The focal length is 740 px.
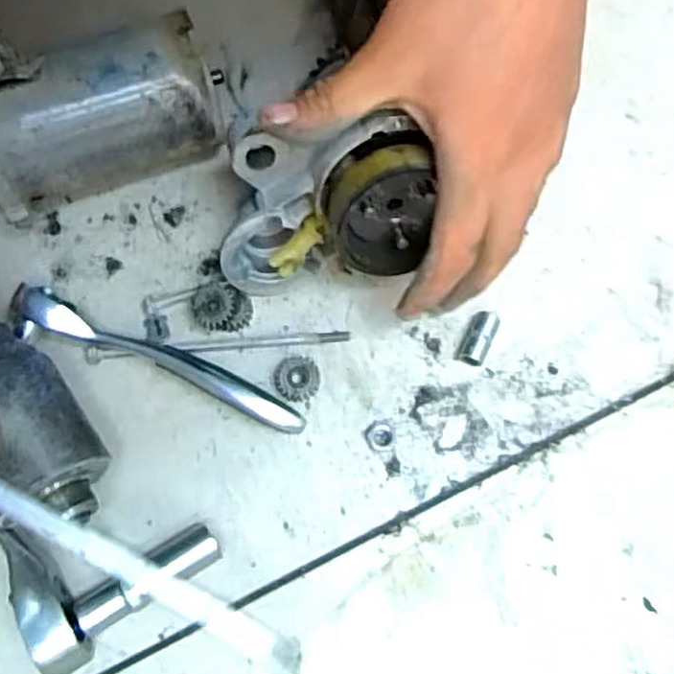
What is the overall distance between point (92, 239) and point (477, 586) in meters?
0.252

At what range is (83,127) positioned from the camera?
33.1 cm

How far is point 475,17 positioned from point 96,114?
171mm

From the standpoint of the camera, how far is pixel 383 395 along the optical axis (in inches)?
14.11

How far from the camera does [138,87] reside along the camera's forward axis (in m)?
0.333

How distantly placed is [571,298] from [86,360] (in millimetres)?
243

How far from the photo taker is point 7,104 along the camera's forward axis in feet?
1.063

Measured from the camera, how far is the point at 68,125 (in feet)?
1.083

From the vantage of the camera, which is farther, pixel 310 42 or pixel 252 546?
pixel 310 42

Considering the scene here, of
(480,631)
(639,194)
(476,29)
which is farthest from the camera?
(639,194)

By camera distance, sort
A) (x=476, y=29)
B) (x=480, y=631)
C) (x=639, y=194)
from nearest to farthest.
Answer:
(x=476, y=29) → (x=480, y=631) → (x=639, y=194)

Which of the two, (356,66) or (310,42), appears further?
(310,42)

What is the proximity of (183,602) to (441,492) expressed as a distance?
0.127 meters

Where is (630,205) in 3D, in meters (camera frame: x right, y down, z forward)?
(0.153, -0.069, 0.396)

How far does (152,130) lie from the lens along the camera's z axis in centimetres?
34.2

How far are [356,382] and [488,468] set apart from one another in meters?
0.074

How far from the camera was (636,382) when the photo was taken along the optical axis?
1.214ft

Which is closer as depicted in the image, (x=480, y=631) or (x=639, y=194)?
(x=480, y=631)

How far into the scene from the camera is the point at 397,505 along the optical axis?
344 mm

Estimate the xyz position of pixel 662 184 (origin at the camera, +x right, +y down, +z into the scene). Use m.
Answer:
(0.171, -0.080, 0.400)

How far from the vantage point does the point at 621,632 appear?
0.334 meters

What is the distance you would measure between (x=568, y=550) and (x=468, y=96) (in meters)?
0.206

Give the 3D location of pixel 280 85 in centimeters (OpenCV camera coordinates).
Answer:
(-3.1, -13.8, 41.0)
